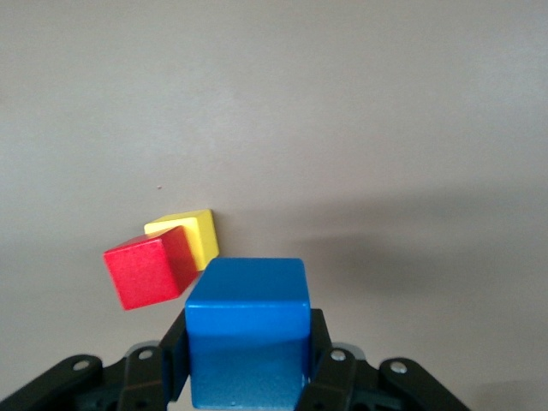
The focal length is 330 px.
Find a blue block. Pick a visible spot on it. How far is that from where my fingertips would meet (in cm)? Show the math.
Where the fingertips would meet: at (254, 327), depth ~ 16.4 cm
Blue block: at (248, 306), depth ~ 12.8 cm
Forward = object depth - fingertip depth = 12.8 - 16.4 = -3.6 cm
Right of the fingertips ~ 0.0 cm
Down from the fingertips ~ -2.1 cm
Distance = sqrt(forward**2 + right**2 + down**2) = sqrt((-3.6)**2 + 0.0**2 + (-2.1)**2) = 4.2 cm
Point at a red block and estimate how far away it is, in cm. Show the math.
Location: (151, 267)
Edge pixels: (113, 281), (192, 256)
Apparent size = sqrt((192 - 113)**2 + (281 - 256)**2) = 83 px
Actual size ~ 6.5 cm
Distance = focal length * actual size / apparent size = 330 * 6.5 / 83 = 25.8 cm
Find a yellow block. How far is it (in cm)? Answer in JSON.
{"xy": [197, 223], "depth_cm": 29.7}
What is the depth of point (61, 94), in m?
0.334
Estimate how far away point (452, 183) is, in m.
0.318
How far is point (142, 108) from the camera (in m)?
0.330
